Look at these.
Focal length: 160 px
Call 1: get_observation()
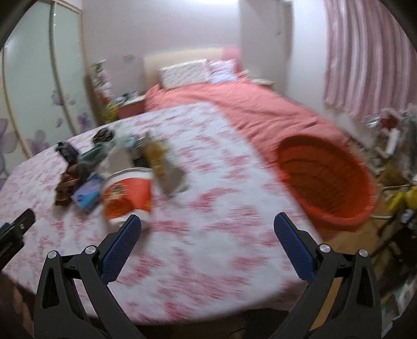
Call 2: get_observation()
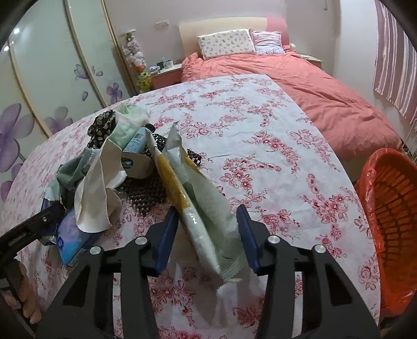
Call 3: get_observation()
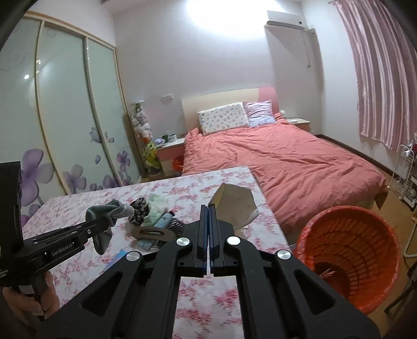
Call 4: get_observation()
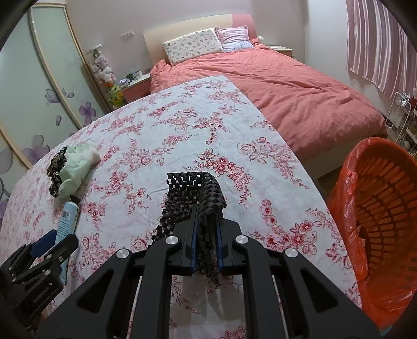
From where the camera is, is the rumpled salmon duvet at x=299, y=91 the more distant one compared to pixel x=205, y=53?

No

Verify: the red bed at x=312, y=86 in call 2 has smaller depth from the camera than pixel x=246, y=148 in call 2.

No

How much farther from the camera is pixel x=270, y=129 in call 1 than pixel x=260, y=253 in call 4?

0.800 meters

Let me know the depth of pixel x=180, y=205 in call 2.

0.103 meters

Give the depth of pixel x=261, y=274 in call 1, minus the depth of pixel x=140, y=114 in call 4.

-0.141 meters

